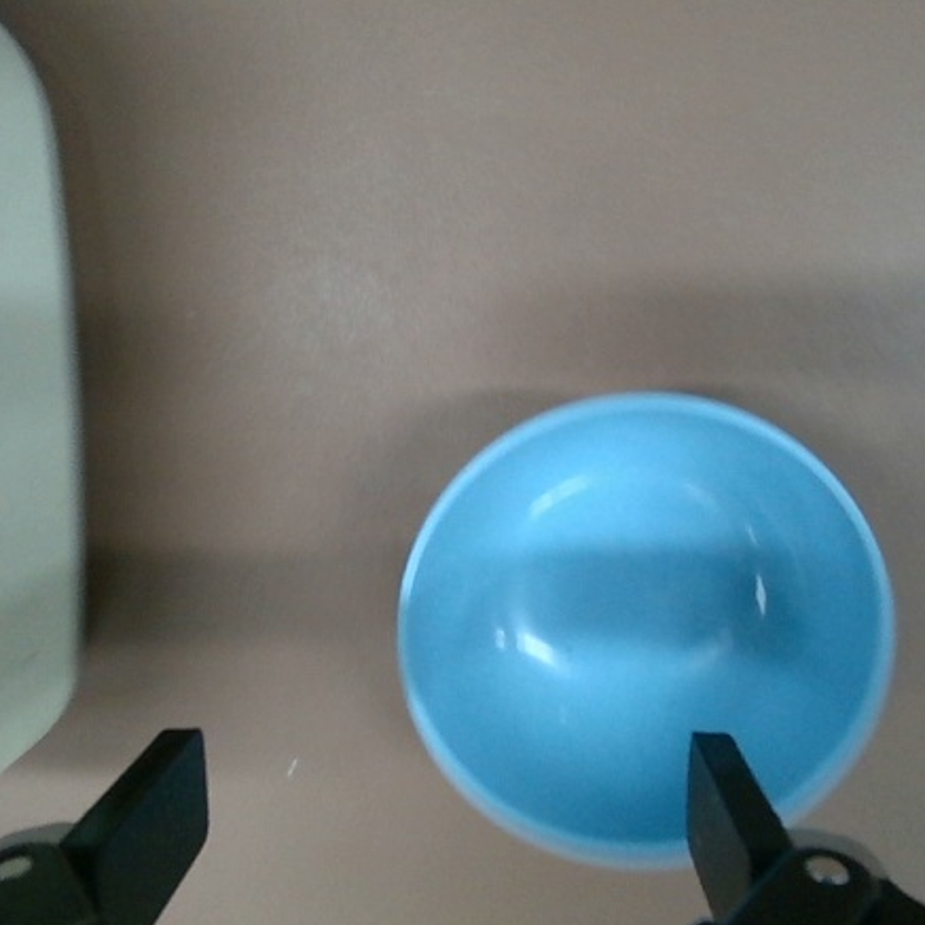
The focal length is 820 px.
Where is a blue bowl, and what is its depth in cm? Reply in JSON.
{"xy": [644, 572], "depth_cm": 26.2}
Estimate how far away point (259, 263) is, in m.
0.261
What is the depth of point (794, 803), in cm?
22.9
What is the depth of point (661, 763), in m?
0.253
